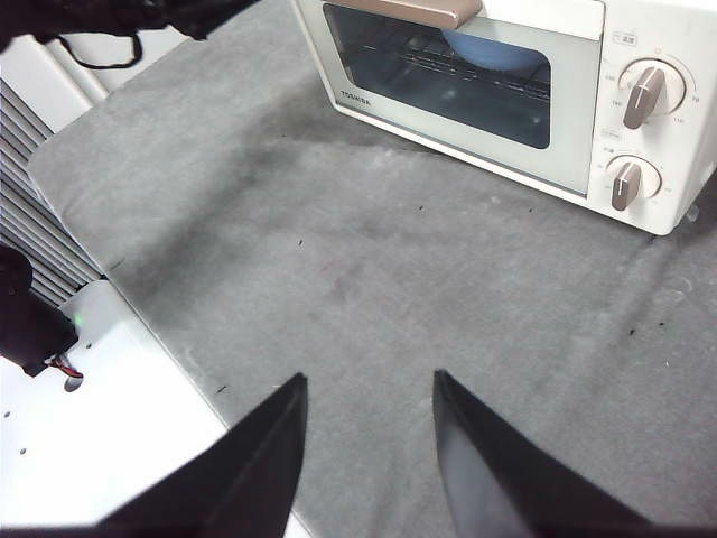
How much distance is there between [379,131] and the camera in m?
0.561

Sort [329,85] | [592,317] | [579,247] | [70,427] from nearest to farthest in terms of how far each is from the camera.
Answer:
[592,317], [579,247], [70,427], [329,85]

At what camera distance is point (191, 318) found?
0.485m

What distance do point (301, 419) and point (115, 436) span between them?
1.287ft

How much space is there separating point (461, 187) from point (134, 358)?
347 mm

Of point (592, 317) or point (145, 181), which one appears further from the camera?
point (145, 181)

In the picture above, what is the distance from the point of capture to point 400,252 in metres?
0.461

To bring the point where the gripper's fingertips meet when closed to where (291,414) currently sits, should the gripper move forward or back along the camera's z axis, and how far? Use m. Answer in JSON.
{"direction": "back", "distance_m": 0.021}

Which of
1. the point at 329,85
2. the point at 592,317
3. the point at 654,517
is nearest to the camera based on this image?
the point at 654,517

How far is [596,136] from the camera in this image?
33.6 cm

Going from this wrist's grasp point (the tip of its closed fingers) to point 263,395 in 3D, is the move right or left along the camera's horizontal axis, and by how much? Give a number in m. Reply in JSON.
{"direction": "left", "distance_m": 0.087}

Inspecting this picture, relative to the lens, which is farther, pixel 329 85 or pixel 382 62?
pixel 329 85

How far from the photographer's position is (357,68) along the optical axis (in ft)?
1.650

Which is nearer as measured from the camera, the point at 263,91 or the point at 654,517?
the point at 654,517

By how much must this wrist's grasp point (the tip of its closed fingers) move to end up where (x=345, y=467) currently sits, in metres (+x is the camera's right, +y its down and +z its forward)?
(-0.017, 0.115, 0.243)

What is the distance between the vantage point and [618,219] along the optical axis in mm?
382

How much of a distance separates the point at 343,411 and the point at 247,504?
1.048 ft

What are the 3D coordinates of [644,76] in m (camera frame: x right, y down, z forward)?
(0.150, -0.104, 0.276)

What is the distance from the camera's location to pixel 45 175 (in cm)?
69.4

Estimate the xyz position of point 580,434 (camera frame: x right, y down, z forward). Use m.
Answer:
(0.142, 0.111, 0.338)

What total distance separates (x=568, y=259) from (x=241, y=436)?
37.4 centimetres

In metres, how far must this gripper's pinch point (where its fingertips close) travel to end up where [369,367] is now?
0.287

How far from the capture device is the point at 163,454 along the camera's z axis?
41.1 centimetres

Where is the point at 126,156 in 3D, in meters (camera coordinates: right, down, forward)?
(-0.317, -0.146, 0.667)

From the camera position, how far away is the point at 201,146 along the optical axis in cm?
63.6

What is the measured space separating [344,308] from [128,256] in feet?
0.897

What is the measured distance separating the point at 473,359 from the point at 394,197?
0.188 metres
